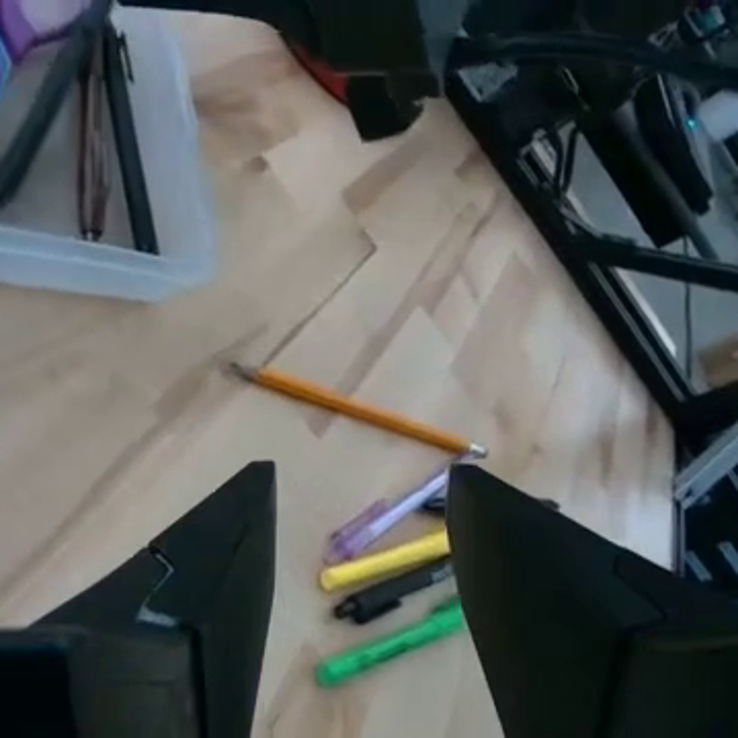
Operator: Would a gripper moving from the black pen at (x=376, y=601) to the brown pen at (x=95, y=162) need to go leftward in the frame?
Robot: yes
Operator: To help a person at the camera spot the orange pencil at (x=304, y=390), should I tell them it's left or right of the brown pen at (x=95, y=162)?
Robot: right
